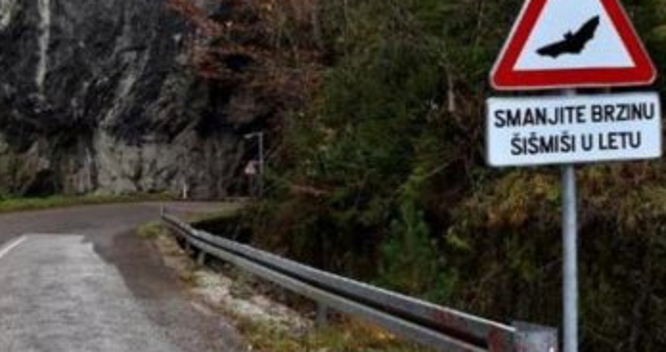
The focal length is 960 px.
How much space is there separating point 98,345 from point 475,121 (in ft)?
20.8

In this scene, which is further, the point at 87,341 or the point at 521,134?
the point at 87,341

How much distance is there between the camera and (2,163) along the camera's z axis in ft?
143

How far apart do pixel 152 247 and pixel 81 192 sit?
27.5m

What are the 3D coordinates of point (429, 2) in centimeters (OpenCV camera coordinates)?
(141, -255, 1420)

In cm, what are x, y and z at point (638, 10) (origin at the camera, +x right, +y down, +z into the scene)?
(328, -179, 1067)

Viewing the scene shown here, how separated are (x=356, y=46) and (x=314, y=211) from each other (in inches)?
124

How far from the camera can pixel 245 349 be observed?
8.64m

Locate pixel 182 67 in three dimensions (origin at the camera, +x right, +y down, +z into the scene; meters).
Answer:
(-7.30, -5.25, 45.88)

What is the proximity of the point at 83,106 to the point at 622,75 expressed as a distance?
42.5 metres

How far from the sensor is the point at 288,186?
17.2m

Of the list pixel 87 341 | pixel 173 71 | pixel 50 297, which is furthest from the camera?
pixel 173 71

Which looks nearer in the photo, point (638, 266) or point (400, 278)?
point (638, 266)

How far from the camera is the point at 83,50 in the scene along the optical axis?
43.6 m

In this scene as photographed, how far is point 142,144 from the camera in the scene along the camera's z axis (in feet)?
155

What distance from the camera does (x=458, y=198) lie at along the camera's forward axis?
1280 centimetres

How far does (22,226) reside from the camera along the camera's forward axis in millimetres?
27774

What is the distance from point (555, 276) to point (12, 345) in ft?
17.7

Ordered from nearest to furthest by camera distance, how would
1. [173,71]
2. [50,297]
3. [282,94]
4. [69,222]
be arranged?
1. [50,297]
2. [282,94]
3. [69,222]
4. [173,71]

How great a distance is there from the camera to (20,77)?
141 ft

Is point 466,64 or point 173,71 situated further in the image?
point 173,71

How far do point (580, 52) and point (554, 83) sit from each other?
0.58ft

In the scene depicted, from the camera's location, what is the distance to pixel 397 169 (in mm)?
14417
